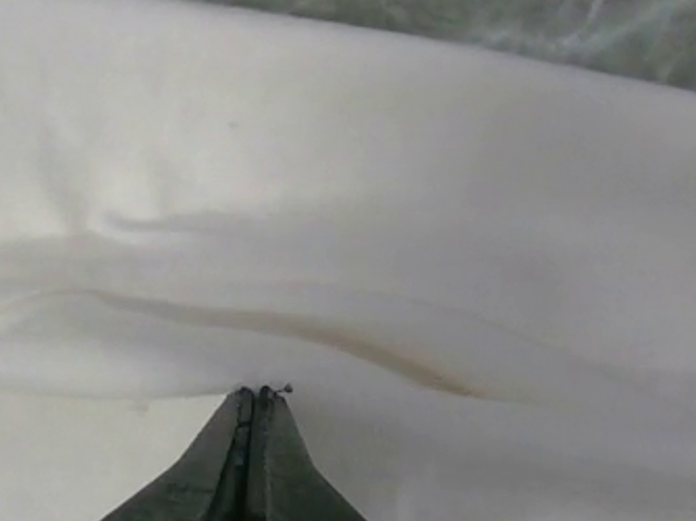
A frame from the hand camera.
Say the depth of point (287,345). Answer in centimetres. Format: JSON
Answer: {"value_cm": 22.0}
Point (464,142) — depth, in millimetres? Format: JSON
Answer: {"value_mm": 219}
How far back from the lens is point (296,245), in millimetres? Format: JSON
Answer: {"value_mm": 216}
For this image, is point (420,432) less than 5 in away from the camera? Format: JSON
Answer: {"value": false}
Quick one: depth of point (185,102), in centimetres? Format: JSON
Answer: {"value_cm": 20.2}
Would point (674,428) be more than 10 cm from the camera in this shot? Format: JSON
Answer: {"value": true}
